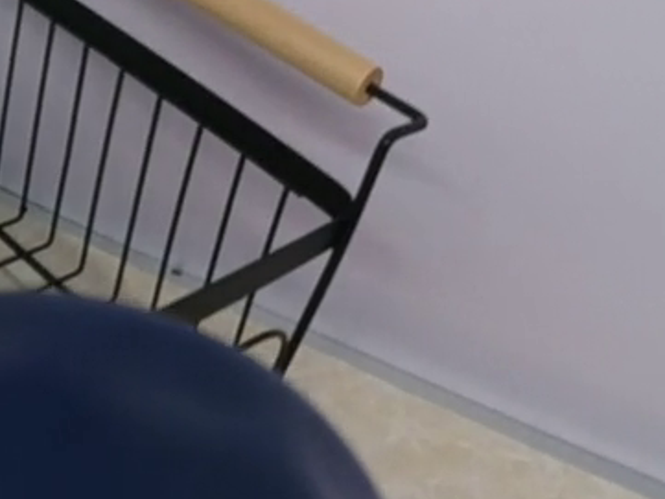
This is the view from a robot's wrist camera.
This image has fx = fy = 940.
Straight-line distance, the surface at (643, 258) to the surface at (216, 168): 9 inches.
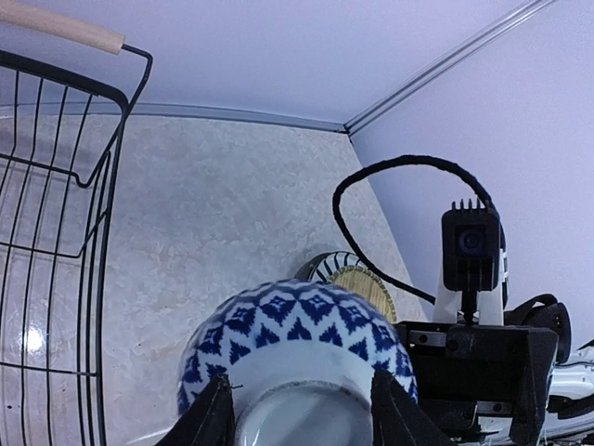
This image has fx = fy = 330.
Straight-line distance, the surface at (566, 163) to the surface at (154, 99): 32 inches.
